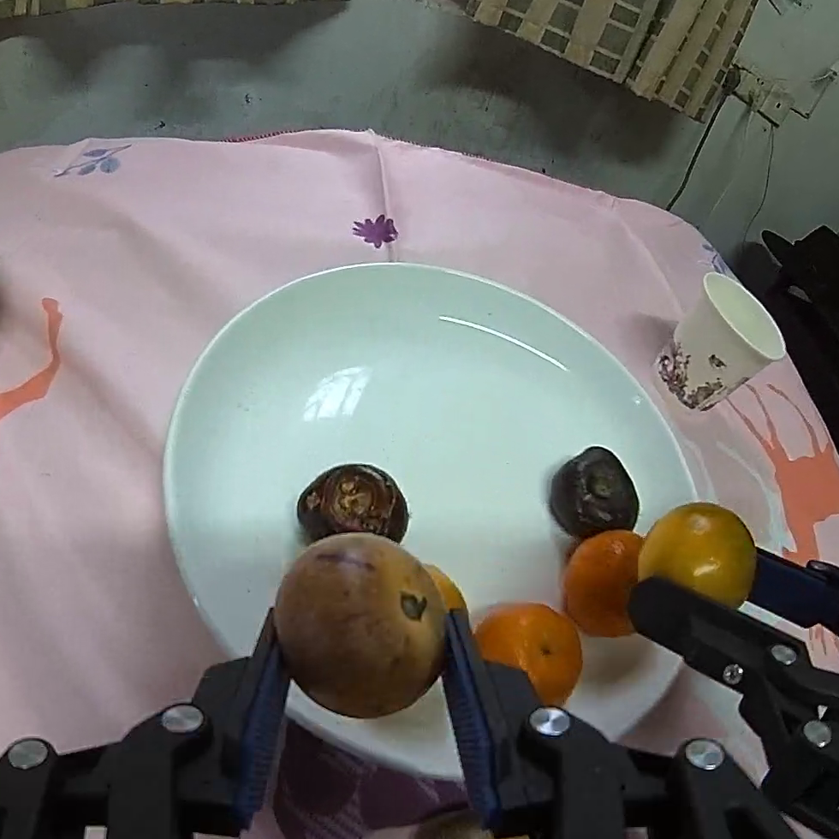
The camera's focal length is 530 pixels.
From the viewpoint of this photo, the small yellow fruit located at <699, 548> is 0.132 metres away.
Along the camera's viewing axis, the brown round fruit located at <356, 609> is 0.099 metres out.
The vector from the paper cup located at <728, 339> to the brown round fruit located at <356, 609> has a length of 0.286 metres.
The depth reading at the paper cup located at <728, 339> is 0.248 metres.
